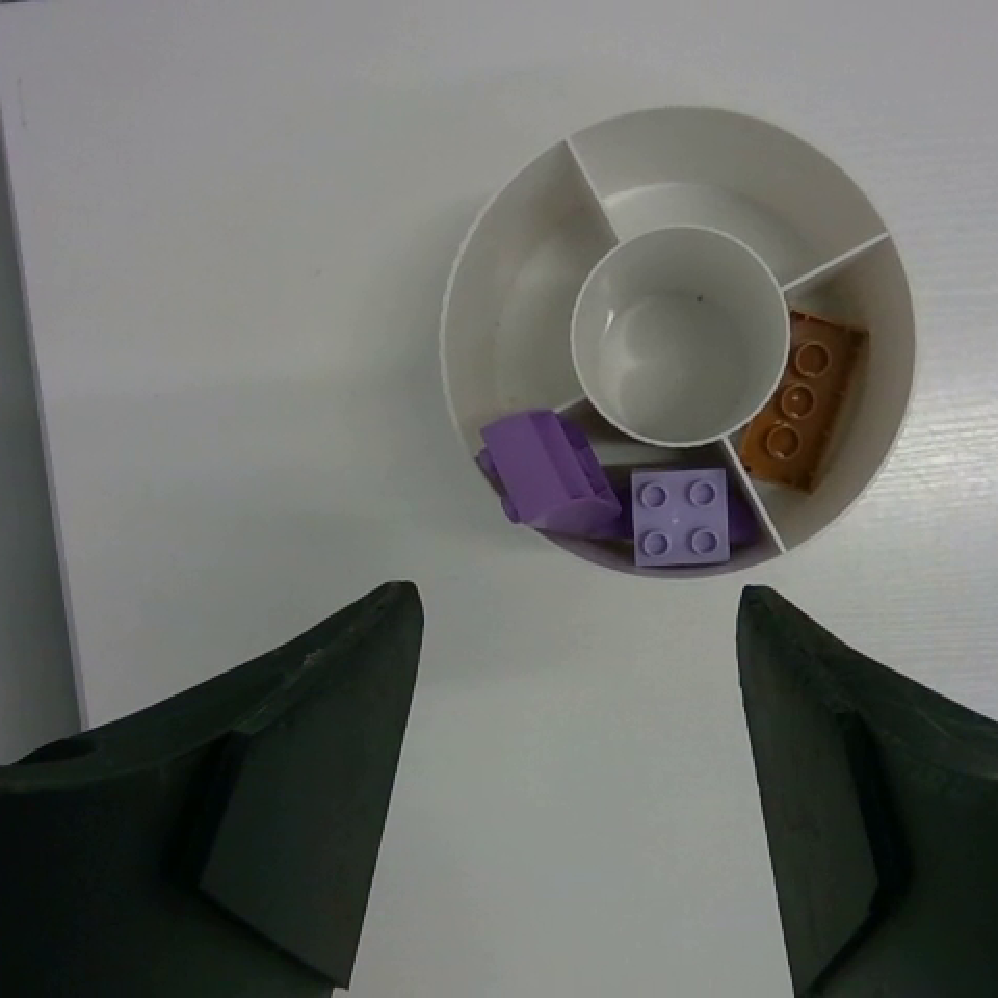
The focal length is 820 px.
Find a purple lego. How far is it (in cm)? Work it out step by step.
Position in the image: (680, 520)
Opposite edges: (632, 519), (726, 516)
Span in pixels = sqrt((726 - 632)^2 + (519 - 516)^2) = 94 px
Actual span ≈ 3.0 cm
Distance = focal length * actual span / span in pixels = 820 * 3.0 / 94 = 26.2 cm
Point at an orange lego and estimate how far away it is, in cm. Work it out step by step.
Position in the image: (782, 448)
Opposite edges: (771, 481), (832, 322)
Span in pixels = sqrt((832 - 771)^2 + (481 - 322)^2) = 170 px
Actual span ≈ 6.2 cm
Distance = focal length * actual span / span in pixels = 820 * 6.2 / 170 = 29.9 cm
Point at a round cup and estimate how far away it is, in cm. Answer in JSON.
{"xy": [680, 323], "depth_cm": 31.5}
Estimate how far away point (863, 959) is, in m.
0.078
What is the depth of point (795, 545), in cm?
25.0
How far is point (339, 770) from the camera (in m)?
0.110
